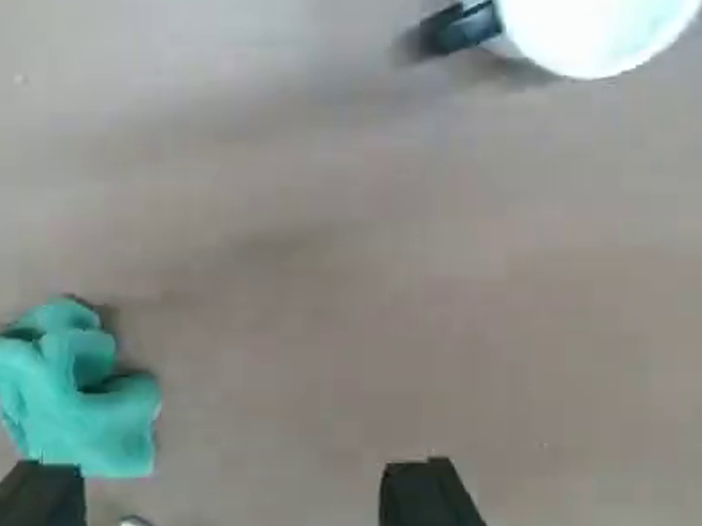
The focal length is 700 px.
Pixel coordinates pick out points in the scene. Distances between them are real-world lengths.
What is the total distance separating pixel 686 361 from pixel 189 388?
33.1 centimetres

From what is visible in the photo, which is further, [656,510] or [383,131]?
[656,510]

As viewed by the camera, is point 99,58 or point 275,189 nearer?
point 99,58

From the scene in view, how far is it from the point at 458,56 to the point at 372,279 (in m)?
0.141

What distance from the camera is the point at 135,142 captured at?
1.281 ft

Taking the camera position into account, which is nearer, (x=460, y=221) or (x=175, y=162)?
(x=175, y=162)

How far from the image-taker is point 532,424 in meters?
0.487

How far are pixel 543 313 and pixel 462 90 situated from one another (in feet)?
0.505

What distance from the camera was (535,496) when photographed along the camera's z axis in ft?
1.666

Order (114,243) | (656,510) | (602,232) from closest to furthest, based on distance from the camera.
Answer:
1. (114,243)
2. (602,232)
3. (656,510)

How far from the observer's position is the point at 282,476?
0.476 meters

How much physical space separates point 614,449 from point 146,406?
0.322 metres

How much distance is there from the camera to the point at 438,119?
0.410 metres

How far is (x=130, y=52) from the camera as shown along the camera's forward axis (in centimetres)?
37.4

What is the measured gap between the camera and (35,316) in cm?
40.2

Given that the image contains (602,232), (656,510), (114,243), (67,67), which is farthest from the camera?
(656,510)

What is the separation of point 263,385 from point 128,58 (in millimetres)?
219

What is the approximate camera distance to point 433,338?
0.456 m

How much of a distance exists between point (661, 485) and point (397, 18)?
377 mm

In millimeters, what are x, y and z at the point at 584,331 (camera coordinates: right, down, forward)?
(151, 44, 469)

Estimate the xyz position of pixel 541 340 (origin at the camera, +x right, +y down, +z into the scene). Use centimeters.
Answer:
(12.3, 5.0, 46.7)

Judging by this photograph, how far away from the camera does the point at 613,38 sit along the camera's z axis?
0.366 metres

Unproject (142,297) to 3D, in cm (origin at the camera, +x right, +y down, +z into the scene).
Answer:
(-12.9, 2.1, 42.1)
